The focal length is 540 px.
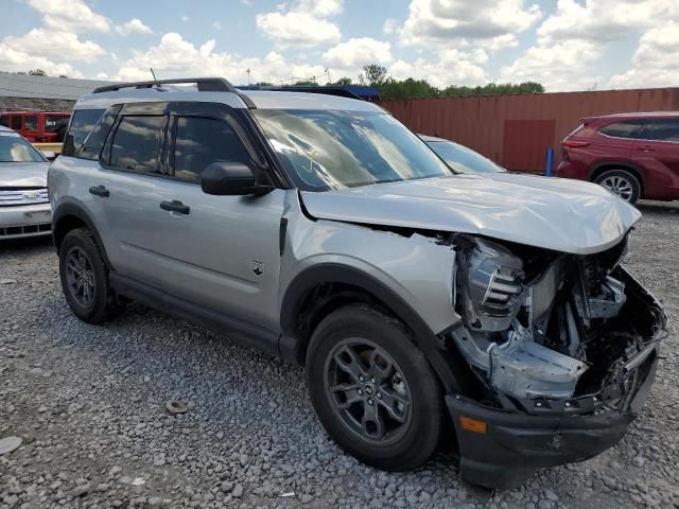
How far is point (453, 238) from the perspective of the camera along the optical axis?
7.42 feet

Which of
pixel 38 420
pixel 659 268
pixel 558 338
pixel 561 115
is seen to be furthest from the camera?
pixel 561 115

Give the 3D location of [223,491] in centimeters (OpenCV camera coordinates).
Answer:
(-55, 111, 254)

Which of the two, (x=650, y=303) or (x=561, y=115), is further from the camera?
(x=561, y=115)

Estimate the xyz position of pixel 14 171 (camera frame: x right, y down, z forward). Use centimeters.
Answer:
(-439, -112, 732)

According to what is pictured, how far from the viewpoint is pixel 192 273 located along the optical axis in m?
3.39

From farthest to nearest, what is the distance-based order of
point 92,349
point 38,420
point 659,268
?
1. point 659,268
2. point 92,349
3. point 38,420

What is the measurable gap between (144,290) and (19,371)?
100 centimetres

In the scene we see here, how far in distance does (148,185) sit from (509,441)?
9.09 feet

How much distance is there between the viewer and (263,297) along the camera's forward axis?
297 centimetres

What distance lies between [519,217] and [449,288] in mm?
455

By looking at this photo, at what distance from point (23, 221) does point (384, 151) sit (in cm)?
543

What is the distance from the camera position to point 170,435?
3.00 m

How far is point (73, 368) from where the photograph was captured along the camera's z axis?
150 inches

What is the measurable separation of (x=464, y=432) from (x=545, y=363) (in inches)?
17.0

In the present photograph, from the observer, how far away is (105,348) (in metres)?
4.14

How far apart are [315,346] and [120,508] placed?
114 cm

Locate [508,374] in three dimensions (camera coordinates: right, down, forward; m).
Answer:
(0.67, 0.48, 2.16)

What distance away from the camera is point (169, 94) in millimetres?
3732

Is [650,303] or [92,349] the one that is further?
[92,349]

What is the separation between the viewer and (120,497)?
250 centimetres

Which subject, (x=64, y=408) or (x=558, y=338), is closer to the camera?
(x=558, y=338)

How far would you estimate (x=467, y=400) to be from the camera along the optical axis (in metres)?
2.19
